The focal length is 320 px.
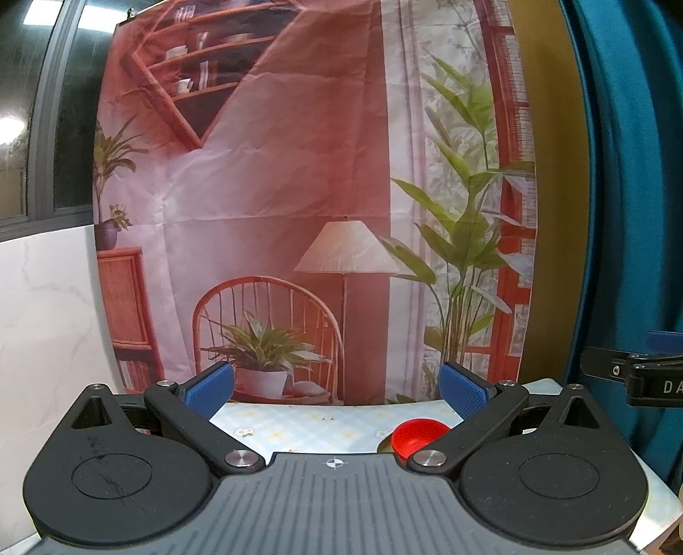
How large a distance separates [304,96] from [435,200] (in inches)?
15.57

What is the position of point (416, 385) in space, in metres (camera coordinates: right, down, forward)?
(0.220, 0.261, 0.816)

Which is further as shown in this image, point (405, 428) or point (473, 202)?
point (473, 202)

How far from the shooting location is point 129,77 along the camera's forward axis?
2.098 feet

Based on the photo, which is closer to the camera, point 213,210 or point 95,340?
point 213,210

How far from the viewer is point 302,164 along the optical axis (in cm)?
69.5

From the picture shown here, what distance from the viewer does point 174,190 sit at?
0.720 m

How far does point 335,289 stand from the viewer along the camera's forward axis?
0.760 metres

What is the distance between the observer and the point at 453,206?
27.57 inches

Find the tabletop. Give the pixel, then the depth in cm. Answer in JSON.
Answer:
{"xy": [299, 423], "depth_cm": 68.4}

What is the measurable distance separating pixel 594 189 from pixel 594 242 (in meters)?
0.158

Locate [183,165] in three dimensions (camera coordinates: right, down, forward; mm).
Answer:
(-384, -313, 704)

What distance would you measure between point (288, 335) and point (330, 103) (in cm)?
57.6

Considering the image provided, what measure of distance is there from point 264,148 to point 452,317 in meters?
0.617

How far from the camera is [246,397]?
840 mm

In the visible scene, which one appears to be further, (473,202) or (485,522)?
(473,202)

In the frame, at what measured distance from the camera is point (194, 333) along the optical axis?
80.9cm

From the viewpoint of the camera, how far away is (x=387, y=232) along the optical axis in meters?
0.723
